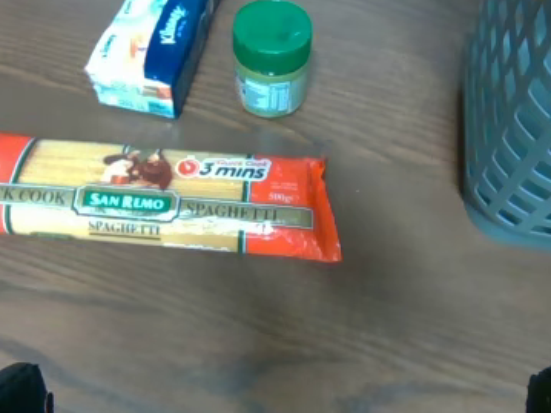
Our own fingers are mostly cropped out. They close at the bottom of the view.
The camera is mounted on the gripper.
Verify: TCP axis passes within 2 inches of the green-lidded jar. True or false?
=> True
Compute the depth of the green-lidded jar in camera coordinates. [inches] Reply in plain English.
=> Seen from the camera, the green-lidded jar lies at a depth of 15.9 inches.
